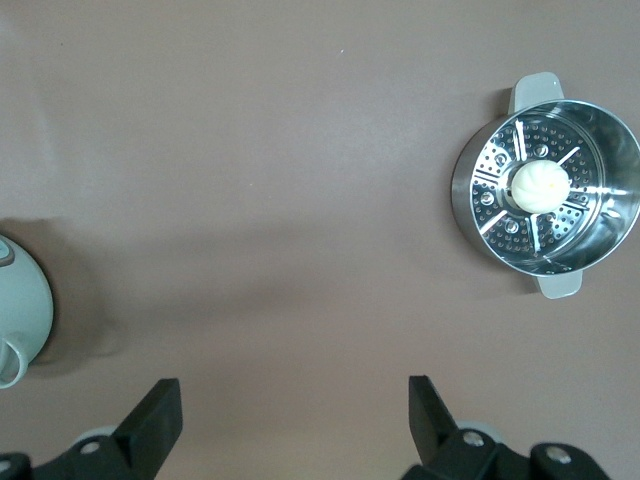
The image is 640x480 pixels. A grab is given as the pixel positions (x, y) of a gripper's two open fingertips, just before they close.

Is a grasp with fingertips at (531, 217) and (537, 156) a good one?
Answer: Yes

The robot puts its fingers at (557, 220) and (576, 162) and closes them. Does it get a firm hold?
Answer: No

